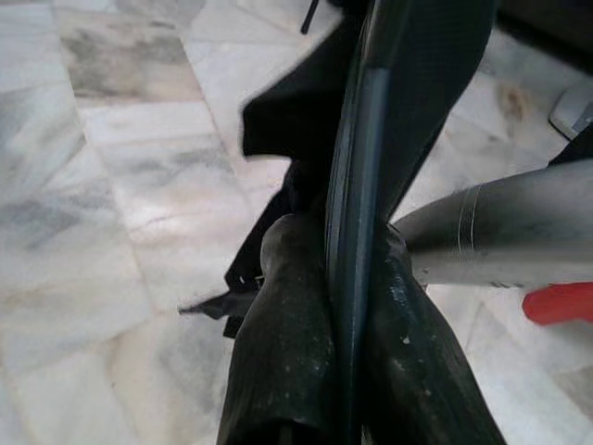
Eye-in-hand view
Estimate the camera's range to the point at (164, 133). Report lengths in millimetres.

Somewhere near 954 millimetres.

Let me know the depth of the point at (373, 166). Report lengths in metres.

It's roughly 0.066 metres from the lens.

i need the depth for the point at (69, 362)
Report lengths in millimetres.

Looks like 713 millimetres.

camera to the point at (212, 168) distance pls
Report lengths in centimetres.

About 93.9 centimetres from the camera.

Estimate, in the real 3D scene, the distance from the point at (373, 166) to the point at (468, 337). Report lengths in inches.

They're about 36.9 inches apart.

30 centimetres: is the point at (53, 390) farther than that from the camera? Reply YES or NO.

YES

